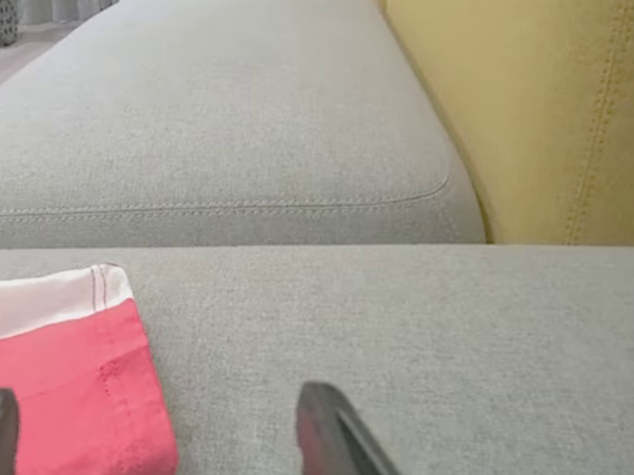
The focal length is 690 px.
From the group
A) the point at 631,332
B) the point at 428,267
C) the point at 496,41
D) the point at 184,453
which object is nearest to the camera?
the point at 184,453

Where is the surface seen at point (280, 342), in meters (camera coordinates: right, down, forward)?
(-0.015, 0.043, 0.292)

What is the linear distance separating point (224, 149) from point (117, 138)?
10.2 centimetres

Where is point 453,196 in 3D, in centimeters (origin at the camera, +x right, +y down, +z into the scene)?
(10.2, -3.0, 59.6)

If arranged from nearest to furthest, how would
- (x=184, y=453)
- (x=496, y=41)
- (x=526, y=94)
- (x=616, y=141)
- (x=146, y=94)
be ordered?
(x=184, y=453), (x=616, y=141), (x=526, y=94), (x=496, y=41), (x=146, y=94)

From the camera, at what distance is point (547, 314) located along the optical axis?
326 millimetres

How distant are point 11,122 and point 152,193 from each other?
0.215 meters

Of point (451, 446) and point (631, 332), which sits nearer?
point (451, 446)

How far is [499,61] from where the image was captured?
627mm

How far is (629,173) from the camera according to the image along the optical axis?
1.652 feet

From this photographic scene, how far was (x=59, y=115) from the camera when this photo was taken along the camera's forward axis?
26.33 inches

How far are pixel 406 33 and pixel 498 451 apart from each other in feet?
3.123

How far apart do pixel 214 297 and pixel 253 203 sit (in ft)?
0.759

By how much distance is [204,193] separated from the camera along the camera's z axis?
22.15 inches

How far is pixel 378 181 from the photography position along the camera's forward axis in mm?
582

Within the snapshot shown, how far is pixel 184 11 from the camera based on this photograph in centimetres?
117.6

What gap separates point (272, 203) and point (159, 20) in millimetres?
677

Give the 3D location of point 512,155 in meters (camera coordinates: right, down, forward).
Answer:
(0.142, -0.059, 0.588)

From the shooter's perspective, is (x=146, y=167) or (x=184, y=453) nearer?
(x=184, y=453)

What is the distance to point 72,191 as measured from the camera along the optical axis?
0.563 m

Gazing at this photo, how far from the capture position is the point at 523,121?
22.46 inches

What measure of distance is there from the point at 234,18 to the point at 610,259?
79.5 centimetres
